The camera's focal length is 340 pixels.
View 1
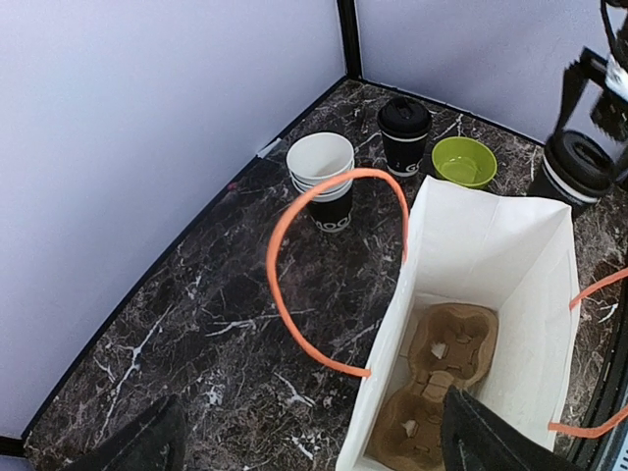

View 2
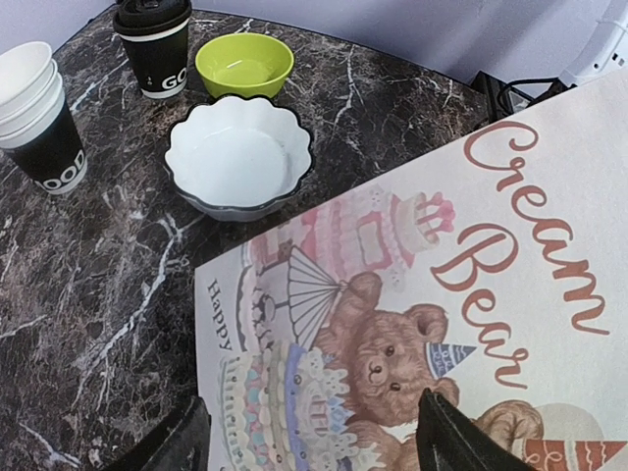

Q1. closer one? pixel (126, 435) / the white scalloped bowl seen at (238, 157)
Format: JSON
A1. {"result": "pixel (126, 435)"}

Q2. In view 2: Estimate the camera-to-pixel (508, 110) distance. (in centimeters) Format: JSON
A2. {"result_cm": 47.1}

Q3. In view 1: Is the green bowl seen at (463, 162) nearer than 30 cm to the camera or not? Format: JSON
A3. {"result": false}

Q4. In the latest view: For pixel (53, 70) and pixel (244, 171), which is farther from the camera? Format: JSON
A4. {"result": "pixel (244, 171)"}

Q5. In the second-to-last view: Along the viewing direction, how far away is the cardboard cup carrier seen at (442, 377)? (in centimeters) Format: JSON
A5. {"result_cm": 33.9}

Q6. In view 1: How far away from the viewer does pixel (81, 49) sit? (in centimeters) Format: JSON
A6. {"result_cm": 32.2}

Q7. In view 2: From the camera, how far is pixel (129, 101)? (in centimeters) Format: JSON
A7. {"result_cm": 35.7}

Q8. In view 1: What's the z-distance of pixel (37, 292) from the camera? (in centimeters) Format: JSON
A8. {"result_cm": 40.4}

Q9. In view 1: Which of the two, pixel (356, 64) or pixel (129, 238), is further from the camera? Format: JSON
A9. {"result": "pixel (356, 64)"}

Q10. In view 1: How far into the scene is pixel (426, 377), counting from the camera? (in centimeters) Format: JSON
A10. {"result_cm": 35.9}

